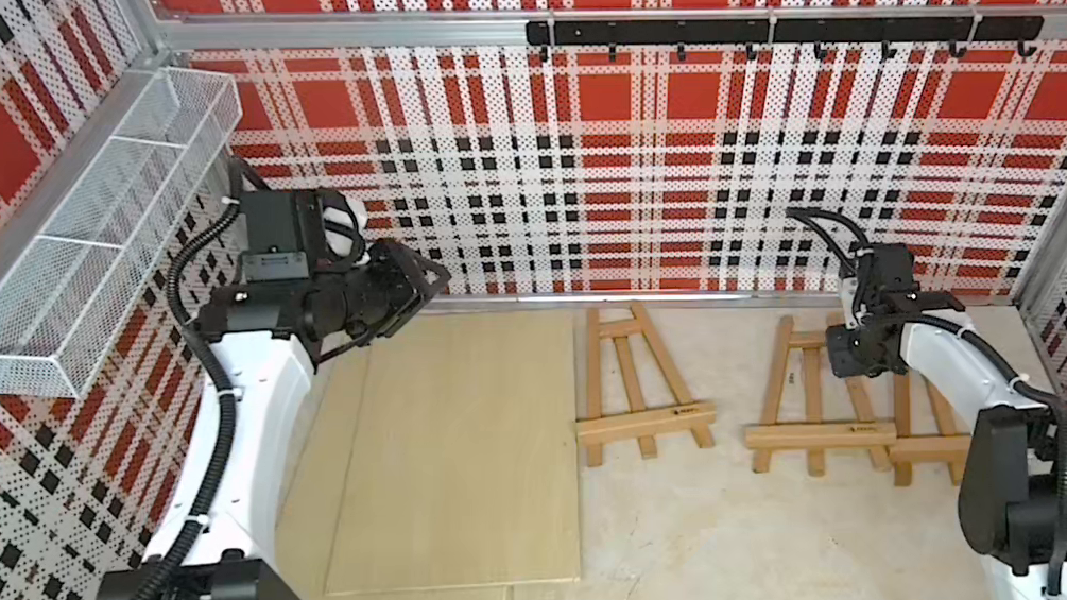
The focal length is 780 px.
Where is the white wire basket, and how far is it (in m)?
(46, 330), 0.694 m
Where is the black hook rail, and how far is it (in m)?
(677, 37), 0.901 m
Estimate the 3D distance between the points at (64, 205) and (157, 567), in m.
0.468
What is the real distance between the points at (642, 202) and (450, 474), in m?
0.481
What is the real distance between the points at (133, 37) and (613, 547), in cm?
82.2
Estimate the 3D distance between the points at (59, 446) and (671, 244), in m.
0.830
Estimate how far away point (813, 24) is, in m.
0.888
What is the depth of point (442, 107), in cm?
101.7
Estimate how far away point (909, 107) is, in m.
1.030
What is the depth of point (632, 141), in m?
1.067
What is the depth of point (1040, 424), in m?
0.656
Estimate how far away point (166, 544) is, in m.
0.463
